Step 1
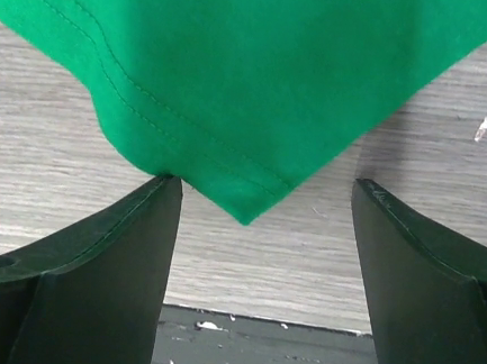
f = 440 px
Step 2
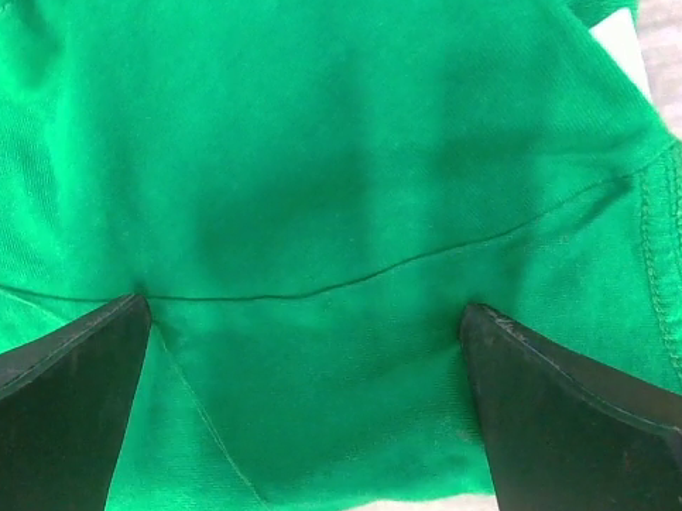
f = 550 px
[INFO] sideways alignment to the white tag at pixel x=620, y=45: right 7.7 centimeters
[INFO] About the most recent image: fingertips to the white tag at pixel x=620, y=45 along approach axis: 4.0 centimeters
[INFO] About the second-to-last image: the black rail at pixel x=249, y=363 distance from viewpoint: 19.8 centimeters
